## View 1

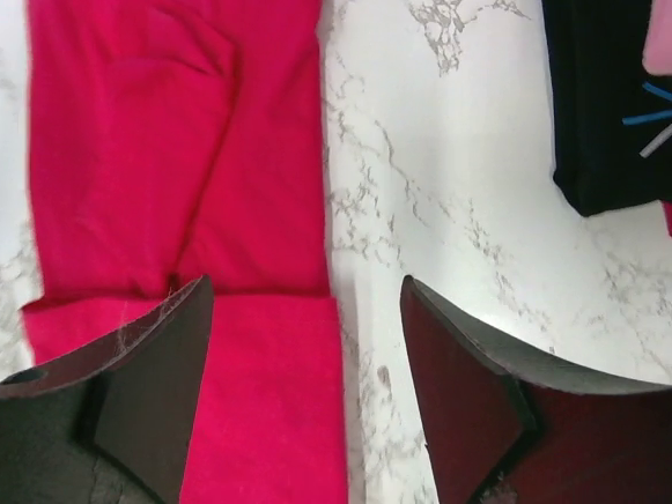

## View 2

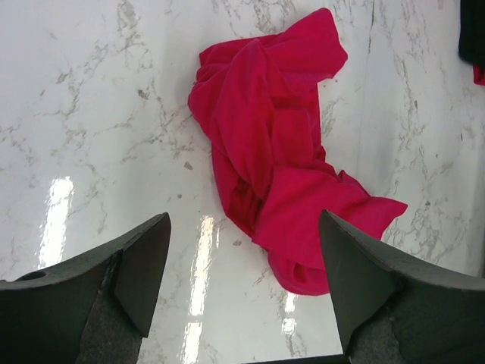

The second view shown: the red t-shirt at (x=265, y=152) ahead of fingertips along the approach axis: 132mm.
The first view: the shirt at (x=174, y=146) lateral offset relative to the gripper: Left: 88mm.
